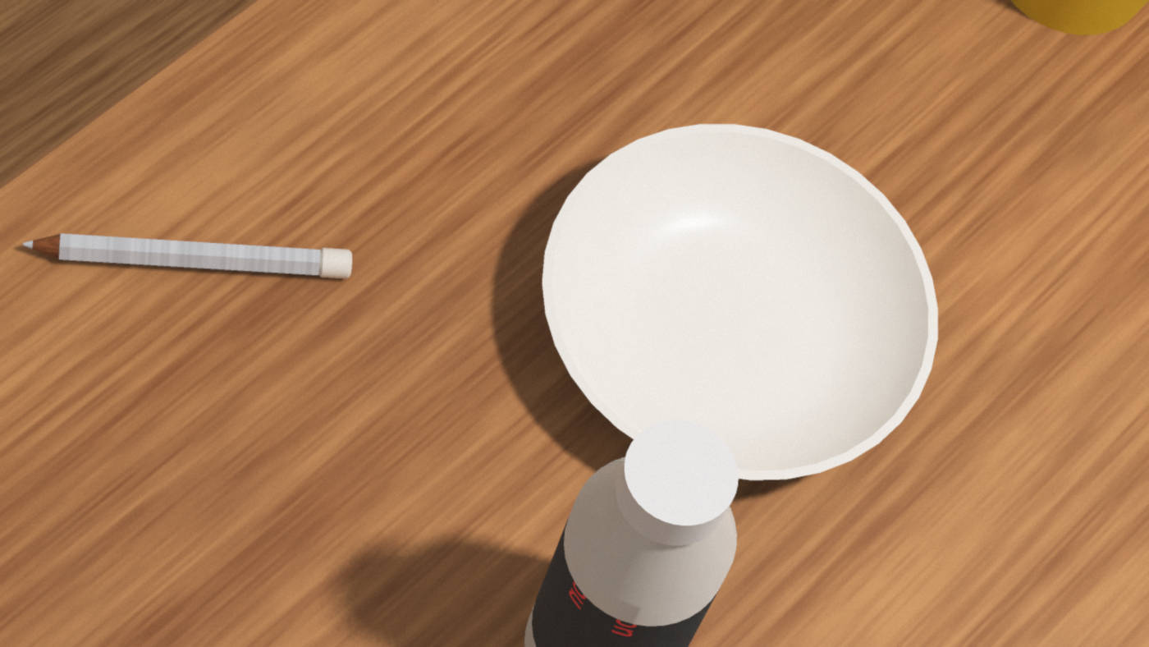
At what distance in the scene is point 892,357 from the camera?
2.866ft

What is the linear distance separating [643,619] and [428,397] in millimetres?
137

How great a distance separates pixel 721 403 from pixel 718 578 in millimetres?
128

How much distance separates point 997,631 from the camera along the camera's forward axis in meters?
0.85

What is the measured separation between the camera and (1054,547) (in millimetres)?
869

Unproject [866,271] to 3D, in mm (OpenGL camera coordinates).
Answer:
(93, 17, -890)

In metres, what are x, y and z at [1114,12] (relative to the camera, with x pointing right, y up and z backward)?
(0.183, 0.106, -0.949)

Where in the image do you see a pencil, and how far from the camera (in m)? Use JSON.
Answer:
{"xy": [196, 254], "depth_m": 0.858}

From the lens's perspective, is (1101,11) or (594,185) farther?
(1101,11)

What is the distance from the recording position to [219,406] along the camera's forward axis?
845 millimetres

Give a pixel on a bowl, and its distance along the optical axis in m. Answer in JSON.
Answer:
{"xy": [742, 296], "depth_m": 0.888}

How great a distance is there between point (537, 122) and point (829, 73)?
10.4 centimetres

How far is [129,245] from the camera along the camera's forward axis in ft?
2.81

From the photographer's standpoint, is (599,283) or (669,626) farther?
(599,283)

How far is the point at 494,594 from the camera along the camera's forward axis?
831 mm

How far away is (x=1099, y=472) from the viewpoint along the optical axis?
34.80 inches

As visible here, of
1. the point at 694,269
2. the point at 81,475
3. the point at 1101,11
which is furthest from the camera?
the point at 1101,11

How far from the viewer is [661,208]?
35.12 inches

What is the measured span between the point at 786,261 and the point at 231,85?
187 mm
